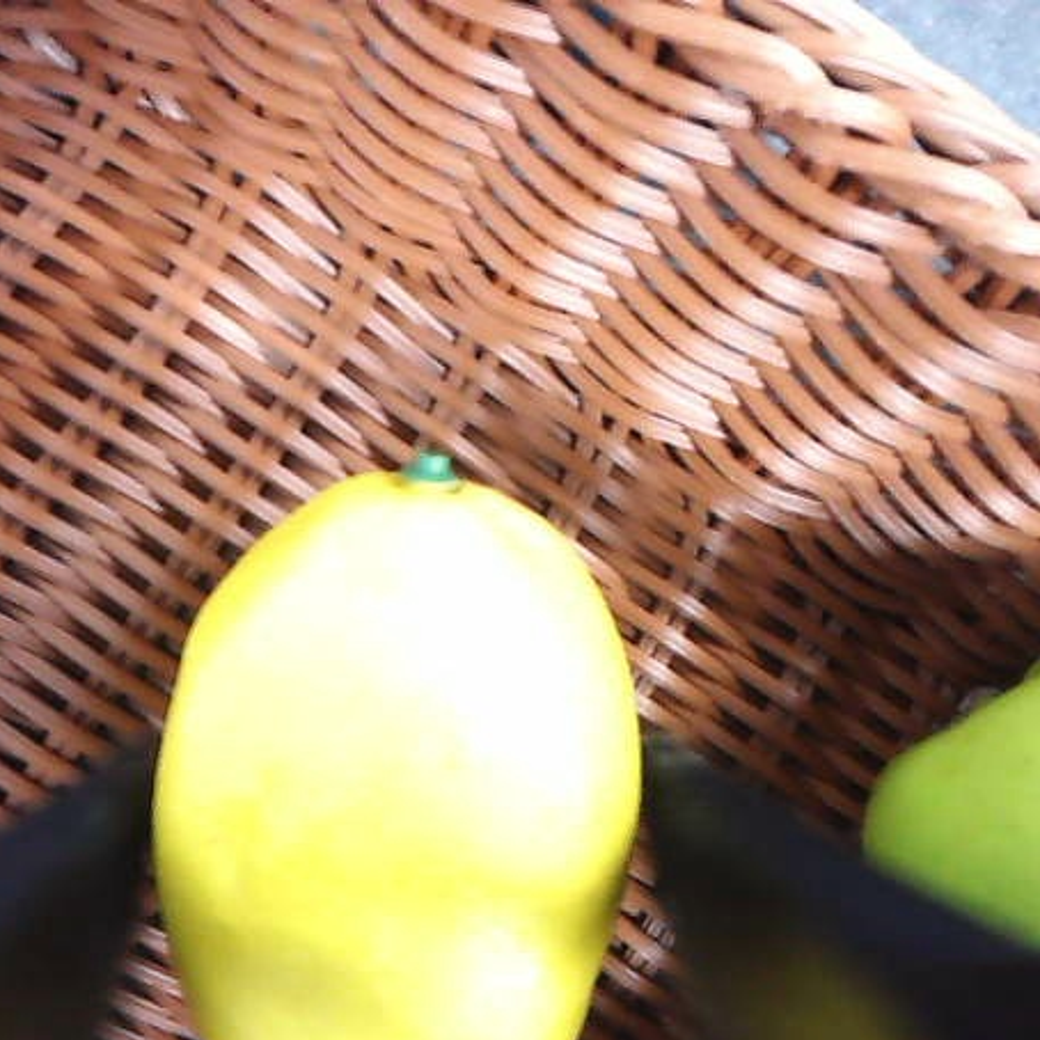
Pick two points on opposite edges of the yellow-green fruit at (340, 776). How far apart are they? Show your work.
Real span: about 5.1 cm
Edges: (159, 776), (637, 776)
Span in the image = 637 - 159 = 478 px
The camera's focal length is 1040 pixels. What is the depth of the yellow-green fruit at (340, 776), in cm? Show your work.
Distance from the camera = focal length * real span / span in the image = 1040 * 5.1 / 478 = 11.1 cm
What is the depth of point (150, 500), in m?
0.155
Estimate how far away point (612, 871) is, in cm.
11.1
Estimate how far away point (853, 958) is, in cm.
8.3
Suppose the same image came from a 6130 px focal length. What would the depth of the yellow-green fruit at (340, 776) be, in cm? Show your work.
Distance from the camera = focal length * real span / span in the image = 6130 * 5.1 / 478 = 65.4 cm
